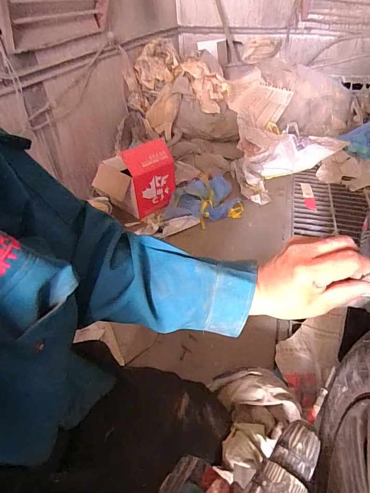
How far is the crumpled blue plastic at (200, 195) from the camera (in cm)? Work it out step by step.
Opposite edges: (172, 201), (239, 201)
True size ≈ 30.7 cm
Size in the image = 239 - 172 = 67 px
Focal length ≈ 320 px
Distance = focal length * true size / size in the image = 320 * 30.7 / 67 = 146.6 cm
